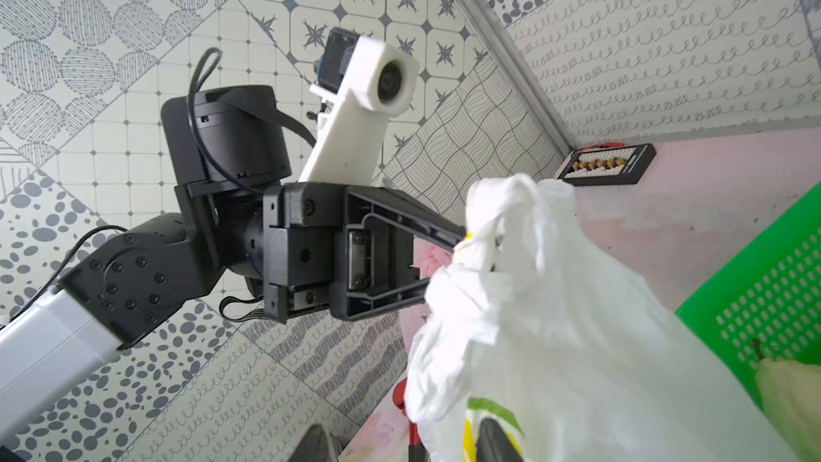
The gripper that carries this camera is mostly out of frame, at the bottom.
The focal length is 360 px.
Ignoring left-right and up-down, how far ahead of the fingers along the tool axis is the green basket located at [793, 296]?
171 millimeters
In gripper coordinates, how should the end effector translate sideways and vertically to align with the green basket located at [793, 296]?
right 305 millimeters; down 78 millimeters
